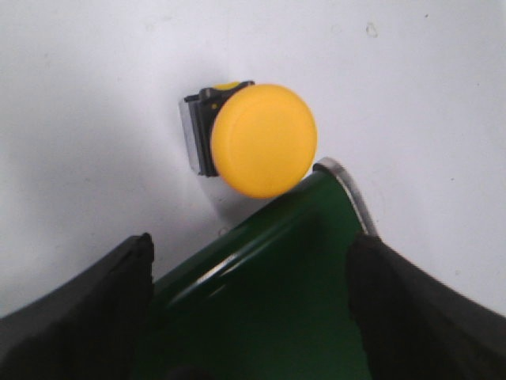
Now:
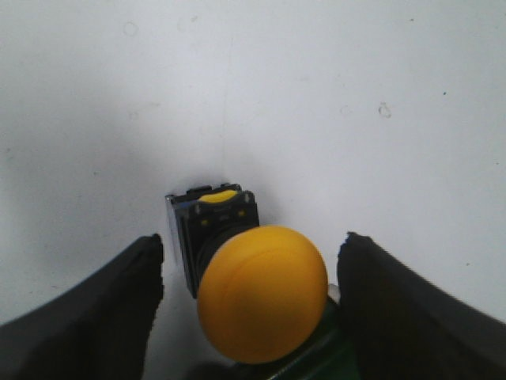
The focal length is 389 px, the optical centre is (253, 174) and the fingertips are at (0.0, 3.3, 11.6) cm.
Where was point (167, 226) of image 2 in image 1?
[181, 130]
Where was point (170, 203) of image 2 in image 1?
[184, 104]
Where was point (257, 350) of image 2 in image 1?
[262, 180]
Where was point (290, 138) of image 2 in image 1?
[287, 53]
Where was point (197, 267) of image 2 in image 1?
[208, 141]
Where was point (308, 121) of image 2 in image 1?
[303, 38]
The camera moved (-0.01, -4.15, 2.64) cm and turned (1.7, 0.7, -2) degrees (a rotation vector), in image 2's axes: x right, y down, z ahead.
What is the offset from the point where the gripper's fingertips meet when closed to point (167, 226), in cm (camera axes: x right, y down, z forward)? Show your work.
In image 1: (181, 130)
Lens distortion: small
With the camera's turn undone = (181, 130) rotated by (-1.7, -0.7, 2) degrees = (178, 139)
Disparity in y = 139 − 226 = -87 px
Pixels from centre = 139 − 174 = -35 px
Depth = (focal length × move down − pixels from centre × move ahead) / disparity = (389 × (-4.15) − (-35) × 2.64) / (-87) = (-1614.35 − (-92.4)) / (-87) = -1521.95 / (-87) = 17.5 cm
Right of the camera = (x − centre x) × depth / focal length = (167 − 253) × 17.5 / 389 = -3.9 cm
Down from the camera = (y − centre y) × depth / focal length = (226 − 174) × 17.5 / 389 = 2.3 cm
Offset = (right, down, depth) − fingertips = (-3.9, 2.3, 17.5) − (0.0, 3.3, 11.6) = (-3.9, -1.0, 5.9) cm
Between the fingers? no
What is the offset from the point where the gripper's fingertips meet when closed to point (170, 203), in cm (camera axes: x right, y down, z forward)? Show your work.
In image 1: (184, 104)
Lens distortion: small
With the camera's turn undone = (184, 104) rotated by (-1.7, -0.7, 2) degrees = (182, 113)
Disparity in y = 113 − 203 = -90 px
Pixels from centre = 113 − 174 = -61 px
Depth = (focal length × move down − pixels from centre × move ahead) / disparity = (389 × (-4.15) − (-61) × 2.64) / (-90) = (-1614.35 − (-161.04)) / (-90) = -1453.31 / (-90) = 16.1 cm
Right of the camera = (x − centre x) × depth / focal length = (170 − 253) × 16.1 / 389 = -3.4 cm
Down from the camera = (y − centre y) × depth / focal length = (203 − 174) × 16.1 / 389 = 1.2 cm
Offset = (right, down, depth) − fingertips = (-3.4, 1.2, 16.1) − (0.0, 3.3, 11.6) = (-3.4, -2.1, 4.5) cm
Between the fingers? no
